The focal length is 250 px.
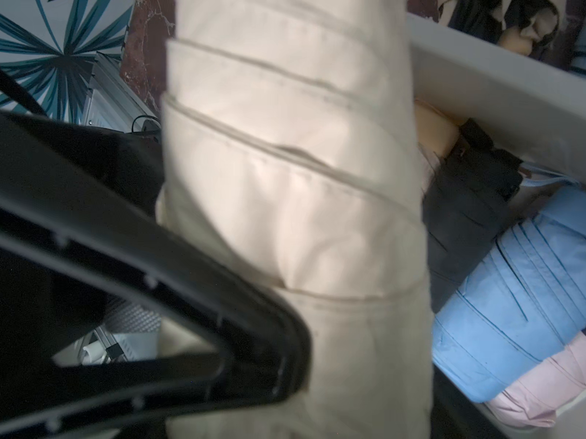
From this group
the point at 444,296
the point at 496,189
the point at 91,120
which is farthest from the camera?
the point at 91,120

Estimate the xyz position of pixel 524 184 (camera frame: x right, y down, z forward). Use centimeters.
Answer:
(17.8, -2.5, 17.8)

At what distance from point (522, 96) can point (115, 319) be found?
190 millimetres

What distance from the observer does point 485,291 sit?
0.576 ft

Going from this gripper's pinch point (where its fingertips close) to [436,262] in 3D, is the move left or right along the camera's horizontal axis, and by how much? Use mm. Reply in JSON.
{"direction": "right", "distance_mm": 97}

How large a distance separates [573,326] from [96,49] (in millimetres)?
799

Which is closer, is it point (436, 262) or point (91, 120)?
point (436, 262)

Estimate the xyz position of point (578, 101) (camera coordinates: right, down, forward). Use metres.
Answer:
(0.116, -0.045, 0.092)

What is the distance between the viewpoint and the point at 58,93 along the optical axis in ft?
1.757

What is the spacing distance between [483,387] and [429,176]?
0.508 ft

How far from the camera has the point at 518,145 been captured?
158 mm

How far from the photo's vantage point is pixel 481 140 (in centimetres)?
16.0

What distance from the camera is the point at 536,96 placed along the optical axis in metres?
0.099

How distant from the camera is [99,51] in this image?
53.3cm

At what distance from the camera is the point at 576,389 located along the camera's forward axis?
0.550 ft

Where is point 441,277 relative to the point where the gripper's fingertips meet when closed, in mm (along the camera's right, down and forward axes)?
(102, -10, 78)

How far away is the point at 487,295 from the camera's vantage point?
0.174 meters

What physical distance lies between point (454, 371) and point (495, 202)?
0.125m

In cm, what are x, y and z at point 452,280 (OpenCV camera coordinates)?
(11.8, 4.2, 17.5)

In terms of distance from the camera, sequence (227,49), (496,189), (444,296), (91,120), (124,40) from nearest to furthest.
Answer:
1. (227,49)
2. (496,189)
3. (444,296)
4. (124,40)
5. (91,120)

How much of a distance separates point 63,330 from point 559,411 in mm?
319

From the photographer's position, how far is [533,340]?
0.524 ft

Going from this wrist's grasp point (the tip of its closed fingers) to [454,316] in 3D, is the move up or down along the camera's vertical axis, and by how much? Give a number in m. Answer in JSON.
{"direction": "down", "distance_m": 0.022}

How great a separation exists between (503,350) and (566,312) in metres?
0.046

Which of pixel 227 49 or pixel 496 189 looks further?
pixel 496 189

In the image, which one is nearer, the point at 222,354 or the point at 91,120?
the point at 222,354

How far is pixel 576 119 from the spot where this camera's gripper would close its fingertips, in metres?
0.144
